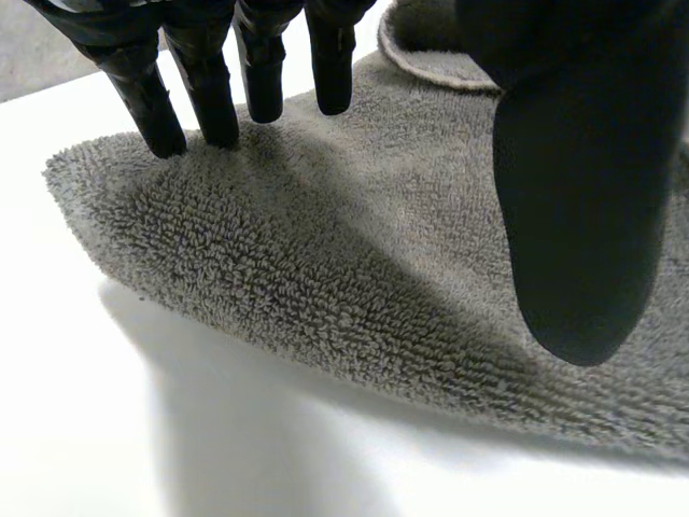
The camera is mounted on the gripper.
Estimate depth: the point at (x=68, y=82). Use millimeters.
644 millimeters

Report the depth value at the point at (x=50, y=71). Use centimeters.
63.6 centimeters

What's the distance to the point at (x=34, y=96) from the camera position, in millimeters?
616 millimeters

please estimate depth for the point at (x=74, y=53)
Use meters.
0.645 meters

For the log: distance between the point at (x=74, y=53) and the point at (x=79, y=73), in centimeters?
2.9 centimeters

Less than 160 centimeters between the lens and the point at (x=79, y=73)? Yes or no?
yes

